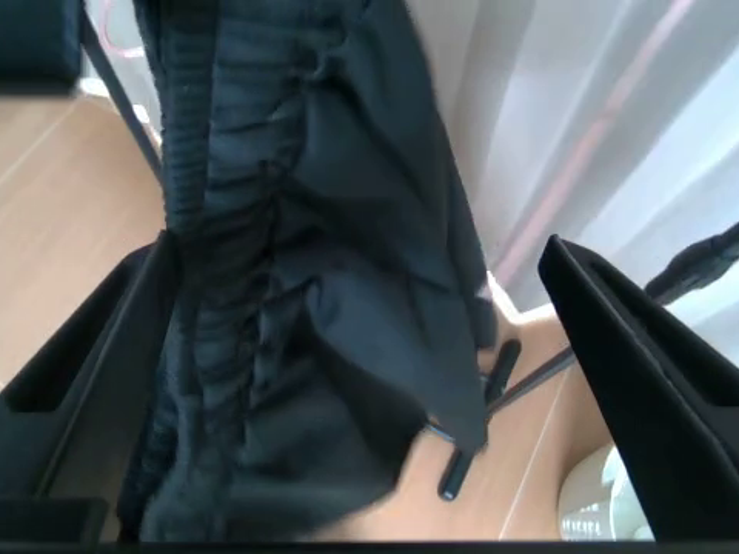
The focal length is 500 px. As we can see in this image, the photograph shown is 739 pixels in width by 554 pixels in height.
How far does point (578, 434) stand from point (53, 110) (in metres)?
1.819

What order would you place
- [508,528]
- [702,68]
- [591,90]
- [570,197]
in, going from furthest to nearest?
[508,528]
[570,197]
[591,90]
[702,68]

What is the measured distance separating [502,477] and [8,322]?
131.2 centimetres

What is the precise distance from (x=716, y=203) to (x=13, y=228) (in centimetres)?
166.5

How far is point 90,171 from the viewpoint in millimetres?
1459

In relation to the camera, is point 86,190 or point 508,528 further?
point 86,190

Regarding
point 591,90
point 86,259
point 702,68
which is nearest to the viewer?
point 702,68

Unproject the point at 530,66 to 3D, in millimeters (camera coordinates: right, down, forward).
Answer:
(218, -287, 701)

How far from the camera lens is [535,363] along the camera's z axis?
1264mm

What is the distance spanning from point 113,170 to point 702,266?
1515 millimetres

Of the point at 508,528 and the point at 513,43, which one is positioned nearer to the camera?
the point at 513,43

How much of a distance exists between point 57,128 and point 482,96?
1419mm

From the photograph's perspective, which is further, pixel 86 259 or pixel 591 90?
pixel 86 259

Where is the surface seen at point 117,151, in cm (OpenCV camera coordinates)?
(-79.1, -39.5, 149.8)

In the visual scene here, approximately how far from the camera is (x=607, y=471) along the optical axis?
0.861 meters

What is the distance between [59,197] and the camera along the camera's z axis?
141.7cm

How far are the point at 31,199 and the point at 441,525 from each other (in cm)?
144.4

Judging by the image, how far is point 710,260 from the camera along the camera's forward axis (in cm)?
42.5

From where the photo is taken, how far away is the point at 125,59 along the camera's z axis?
1.218 meters

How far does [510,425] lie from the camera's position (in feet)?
3.941

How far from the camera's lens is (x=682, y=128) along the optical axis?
2.173ft

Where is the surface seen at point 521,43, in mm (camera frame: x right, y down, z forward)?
(197, -306, 672)

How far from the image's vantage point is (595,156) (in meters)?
0.789
